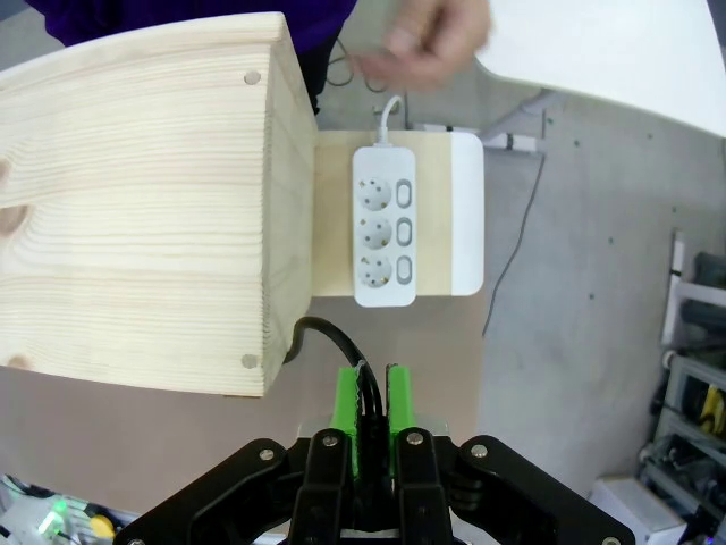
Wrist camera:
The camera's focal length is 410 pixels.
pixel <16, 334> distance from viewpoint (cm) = 19.2
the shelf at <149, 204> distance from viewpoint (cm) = 18.6
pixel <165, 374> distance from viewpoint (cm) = 19.8
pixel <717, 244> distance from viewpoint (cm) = 149.8
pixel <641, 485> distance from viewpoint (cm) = 153.1
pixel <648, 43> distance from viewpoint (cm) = 51.9
